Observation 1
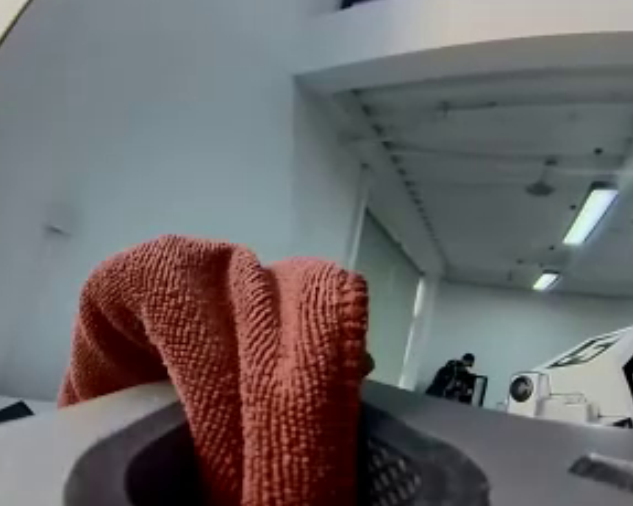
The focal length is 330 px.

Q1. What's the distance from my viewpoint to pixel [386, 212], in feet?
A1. 10.9ft

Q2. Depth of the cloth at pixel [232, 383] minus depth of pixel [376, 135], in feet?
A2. -7.4ft

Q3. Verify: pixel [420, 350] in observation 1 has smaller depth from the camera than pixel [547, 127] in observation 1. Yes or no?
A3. no

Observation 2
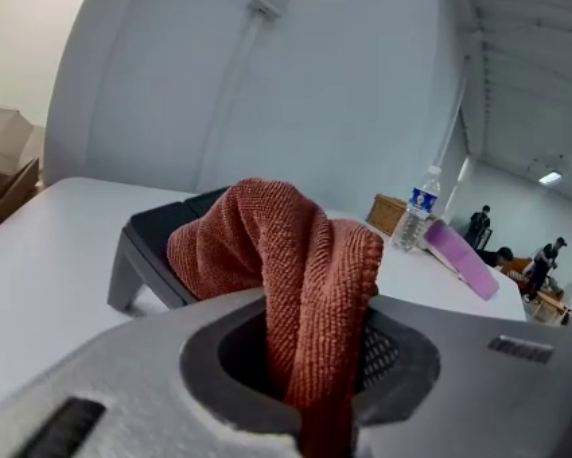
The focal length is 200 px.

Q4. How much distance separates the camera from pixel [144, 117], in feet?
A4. 1.1ft

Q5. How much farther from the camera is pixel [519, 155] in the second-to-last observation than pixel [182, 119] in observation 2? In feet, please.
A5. 6.0ft

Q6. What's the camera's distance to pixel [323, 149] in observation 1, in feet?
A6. 6.4ft

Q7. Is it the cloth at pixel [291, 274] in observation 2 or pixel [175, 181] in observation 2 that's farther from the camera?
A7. pixel [175, 181] in observation 2

